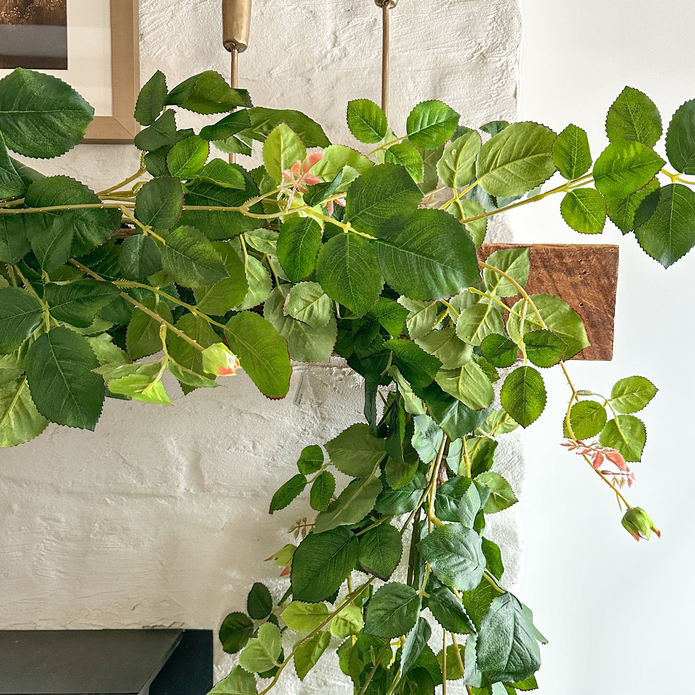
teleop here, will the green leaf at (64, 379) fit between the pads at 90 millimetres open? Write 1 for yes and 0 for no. 1
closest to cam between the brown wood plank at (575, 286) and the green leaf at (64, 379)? The green leaf
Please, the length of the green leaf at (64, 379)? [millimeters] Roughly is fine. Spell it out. Eighty-one millimetres
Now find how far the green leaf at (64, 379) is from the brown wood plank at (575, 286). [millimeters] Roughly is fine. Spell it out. Five hundred ninety-five millimetres
